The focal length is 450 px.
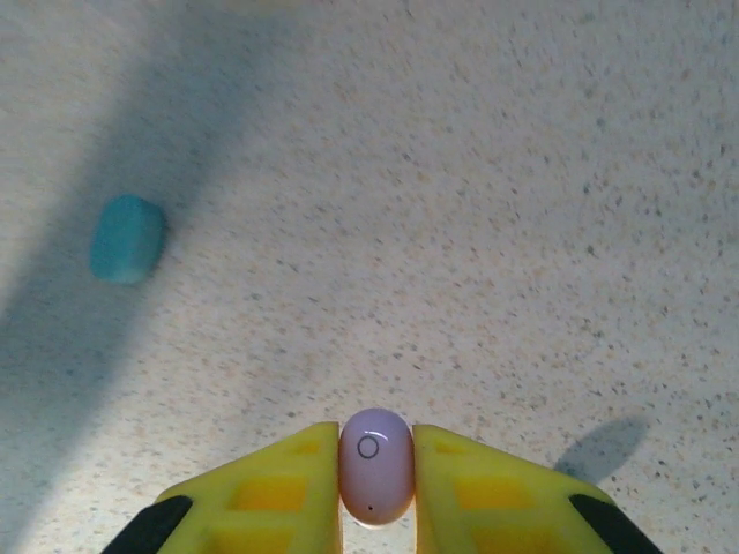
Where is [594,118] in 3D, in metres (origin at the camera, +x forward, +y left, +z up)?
(0.232, -0.115, 0.084)

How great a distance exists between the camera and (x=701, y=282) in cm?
20.3

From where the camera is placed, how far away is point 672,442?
19.6 cm

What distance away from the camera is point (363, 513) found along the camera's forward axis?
0.081m

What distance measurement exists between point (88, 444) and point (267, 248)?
0.181m

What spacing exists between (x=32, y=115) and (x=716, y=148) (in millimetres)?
489

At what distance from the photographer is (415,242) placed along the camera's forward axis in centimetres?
25.1

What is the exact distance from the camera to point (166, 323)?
29.6cm

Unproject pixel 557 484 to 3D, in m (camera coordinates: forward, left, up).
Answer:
(0.066, -0.027, -0.030)

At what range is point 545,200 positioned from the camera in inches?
9.14

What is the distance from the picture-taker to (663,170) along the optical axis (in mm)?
217

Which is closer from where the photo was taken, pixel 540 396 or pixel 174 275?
pixel 540 396

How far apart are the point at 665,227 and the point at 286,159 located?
0.703 ft

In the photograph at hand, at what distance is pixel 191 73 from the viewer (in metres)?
0.330

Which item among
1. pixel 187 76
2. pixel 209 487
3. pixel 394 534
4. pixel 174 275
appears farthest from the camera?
pixel 187 76

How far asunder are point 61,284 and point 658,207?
1.279 ft

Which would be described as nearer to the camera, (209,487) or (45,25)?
(209,487)
